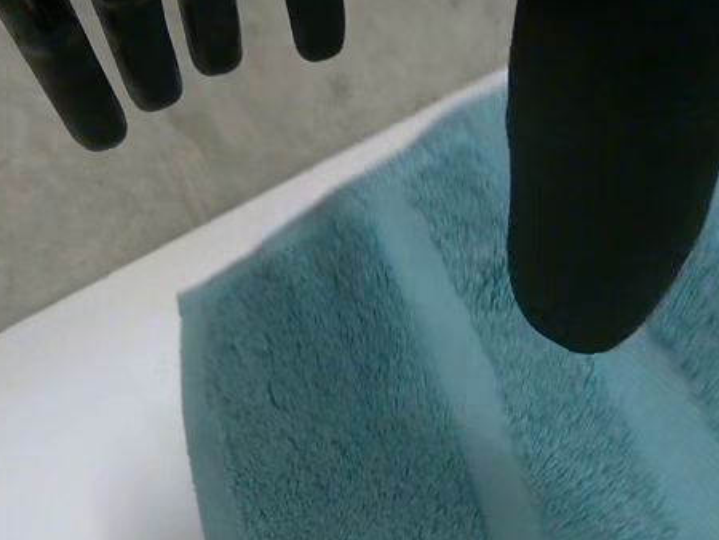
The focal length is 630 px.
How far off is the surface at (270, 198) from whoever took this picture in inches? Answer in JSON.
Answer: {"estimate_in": 26.6}
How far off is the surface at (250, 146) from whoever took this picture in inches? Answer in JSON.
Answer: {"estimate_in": 26.8}
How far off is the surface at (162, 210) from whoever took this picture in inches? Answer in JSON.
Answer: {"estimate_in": 25.3}
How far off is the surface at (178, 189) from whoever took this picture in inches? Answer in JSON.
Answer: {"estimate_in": 25.5}
